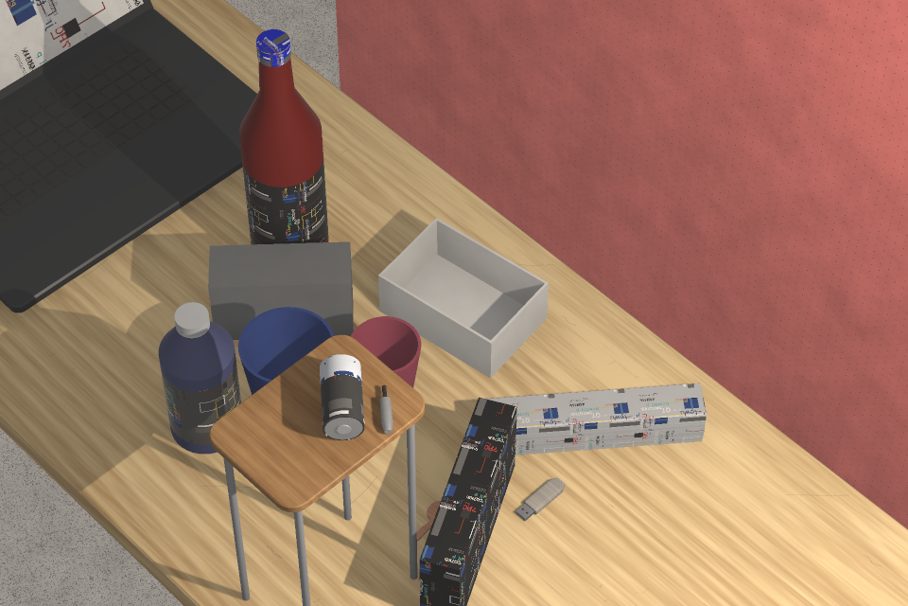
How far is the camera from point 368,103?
2.922m

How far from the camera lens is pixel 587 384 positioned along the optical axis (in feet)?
7.057

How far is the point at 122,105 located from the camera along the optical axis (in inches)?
92.80

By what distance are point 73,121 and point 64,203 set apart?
0.361ft

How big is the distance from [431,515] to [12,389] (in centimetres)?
42.0

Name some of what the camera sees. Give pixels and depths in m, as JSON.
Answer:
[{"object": "box", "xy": [469, 506], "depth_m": 1.953}]

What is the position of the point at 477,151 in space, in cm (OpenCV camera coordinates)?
(2.8, -18.5, 278.1)

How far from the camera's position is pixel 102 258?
2241mm

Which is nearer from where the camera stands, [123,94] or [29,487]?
[123,94]

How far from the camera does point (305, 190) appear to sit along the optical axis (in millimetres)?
2120

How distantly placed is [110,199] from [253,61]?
0.243 m

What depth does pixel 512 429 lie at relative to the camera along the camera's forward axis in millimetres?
2022

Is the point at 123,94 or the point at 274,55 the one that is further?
the point at 123,94

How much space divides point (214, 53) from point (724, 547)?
2.600 ft

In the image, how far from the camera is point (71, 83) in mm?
2376

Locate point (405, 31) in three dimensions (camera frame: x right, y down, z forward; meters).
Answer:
(-0.059, -0.327, 2.748)

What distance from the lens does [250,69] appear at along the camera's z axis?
7.900 feet

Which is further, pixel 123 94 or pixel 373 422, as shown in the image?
pixel 123 94
